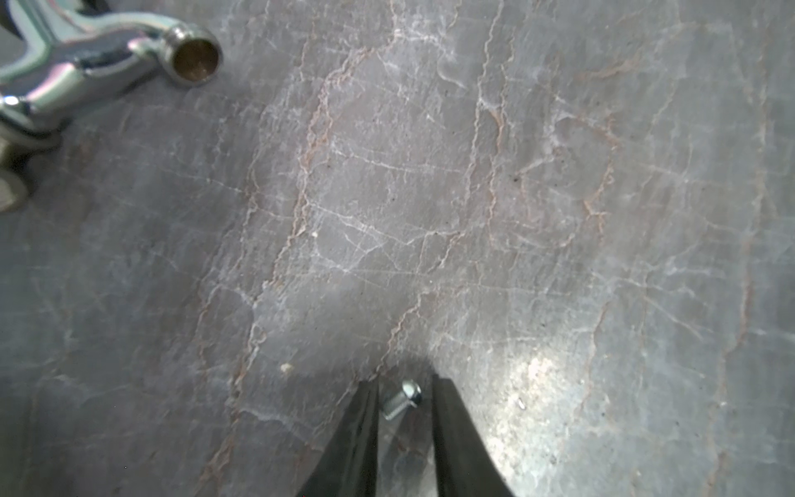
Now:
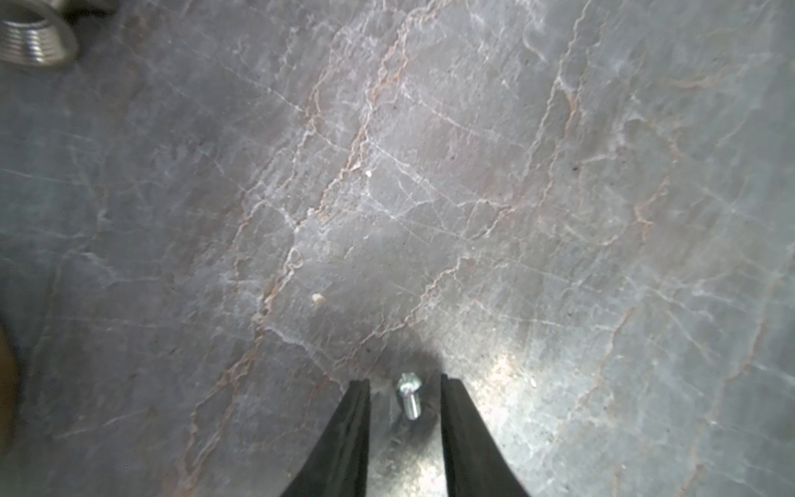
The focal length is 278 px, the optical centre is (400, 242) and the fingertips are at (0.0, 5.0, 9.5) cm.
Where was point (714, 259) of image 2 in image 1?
[679, 233]
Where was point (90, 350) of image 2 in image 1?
[72, 472]
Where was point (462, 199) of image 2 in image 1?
[410, 236]
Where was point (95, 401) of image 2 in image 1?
out of view
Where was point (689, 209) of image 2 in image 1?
[640, 190]
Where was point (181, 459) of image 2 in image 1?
out of view
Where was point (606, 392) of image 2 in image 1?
[600, 397]
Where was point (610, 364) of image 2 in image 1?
[598, 366]
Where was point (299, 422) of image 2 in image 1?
[289, 496]
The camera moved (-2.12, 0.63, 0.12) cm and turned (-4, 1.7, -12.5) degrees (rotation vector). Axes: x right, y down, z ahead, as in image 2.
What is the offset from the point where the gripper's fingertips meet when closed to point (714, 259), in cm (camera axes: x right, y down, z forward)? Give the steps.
Same point in image 1: (679, 233)
Lens distortion: small
Without the rotation = (679, 233) rotated by (4, -1.7, 12.5) degrees = (660, 272)
Shift in x = 660 - 714 = -54 px
Pixels from centre = 660 - 400 = 260 px
Depth = (focal length · move right - pixels from centre · move ahead) / shift = (278 · (-2.12) - 260 · 0.12) / (-54) = (-589.36 - 31.2) / (-54) = -620.56 / (-54) = 11.5 cm
Right of the camera = (x - centre x) · depth / focal length = (714 - 400) · 11.5 / 278 = 13.0 cm
Down from the camera = (y - centre y) · depth / focal length = (259 - 242) · 11.5 / 278 = 0.7 cm
Offset = (right, down, depth) - fingertips = (13.0, 0.7, 11.5) - (0.0, 5.0, 9.5) = (13.0, -4.3, 2.0) cm
Between the fingers? no
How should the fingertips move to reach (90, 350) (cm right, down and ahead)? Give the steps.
Same point in image 1: (72, 472)
Lens distortion: small
Without the rotation = (72, 472) rotated by (4, -1.7, 12.5) degrees = (27, 374)
Shift in x = 27 - 90 = -63 px
Pixels from centre = 27 - 400 = -373 px
Depth = (focal length · move right - pixels from centre · move ahead) / shift = (278 · (-2.12) - (-373) · 0.12) / (-63) = (-589.36 - (-44.76)) / (-63) = -544.6 / (-63) = 8.6 cm
Right of the camera ≈ -9.7 cm
Down from the camera ≈ 3.2 cm
Offset = (right, down, depth) - fingertips = (-9.7, 3.2, 8.6) - (0.0, 5.0, 9.5) = (-9.7, -1.8, -0.9) cm
Between the fingers? no
